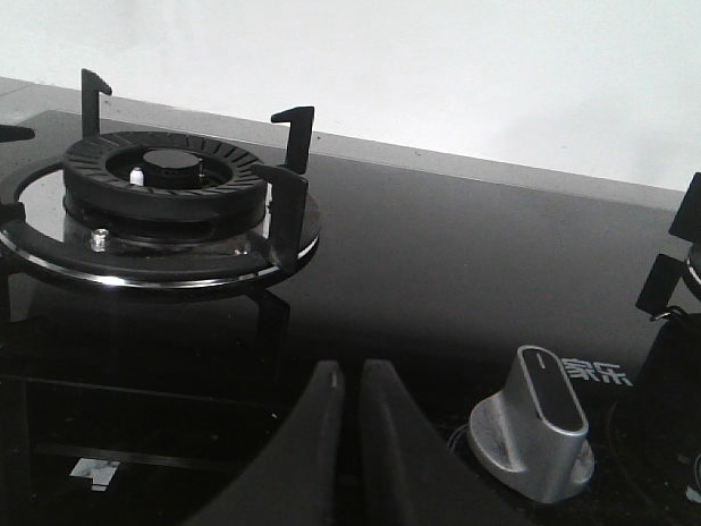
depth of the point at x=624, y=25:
53 centimeters.
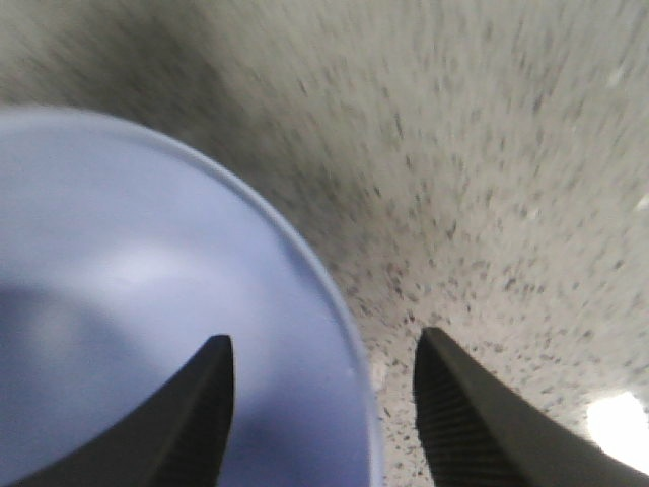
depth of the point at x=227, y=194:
15 centimeters.
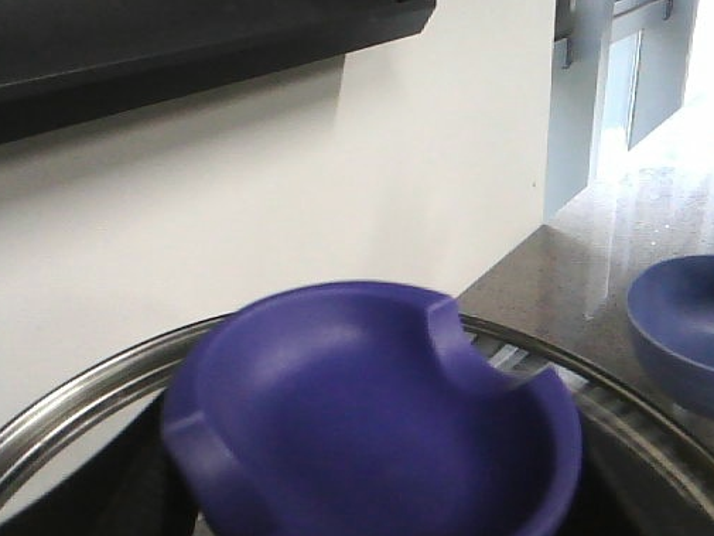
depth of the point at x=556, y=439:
10 centimeters.
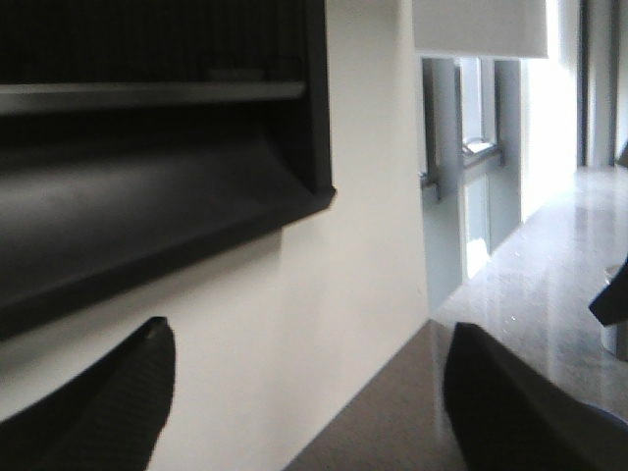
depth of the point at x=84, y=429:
7 centimeters.
